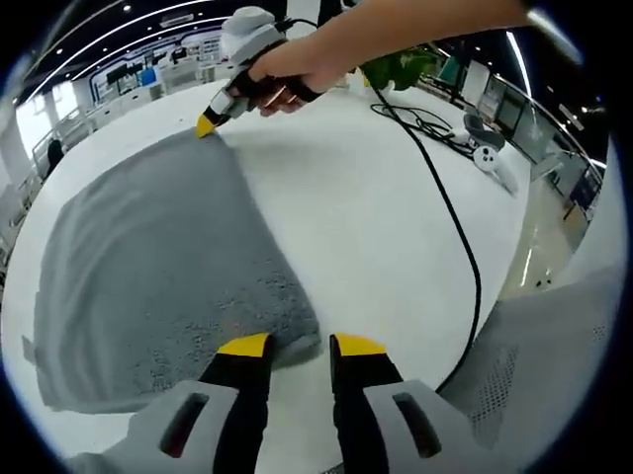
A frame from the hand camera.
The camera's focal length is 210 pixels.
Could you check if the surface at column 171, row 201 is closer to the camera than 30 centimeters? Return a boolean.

True

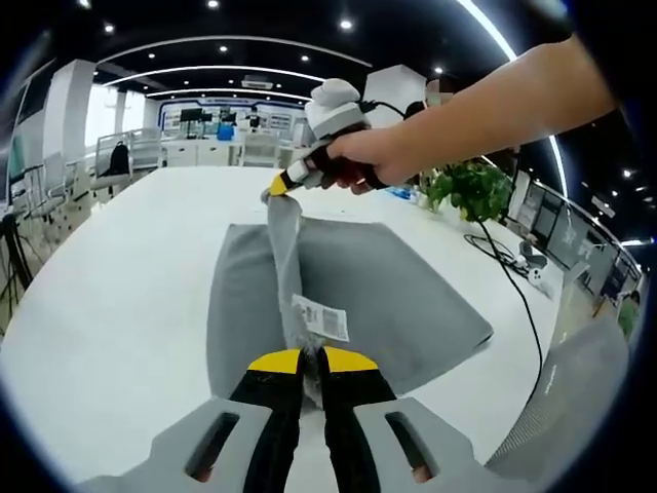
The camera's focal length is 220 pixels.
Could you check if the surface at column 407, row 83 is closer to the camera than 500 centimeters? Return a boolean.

True

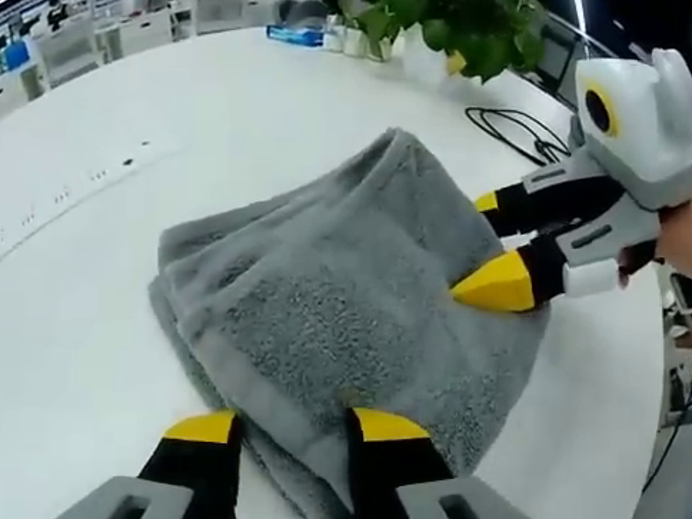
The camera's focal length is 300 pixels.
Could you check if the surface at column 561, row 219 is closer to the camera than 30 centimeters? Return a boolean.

True

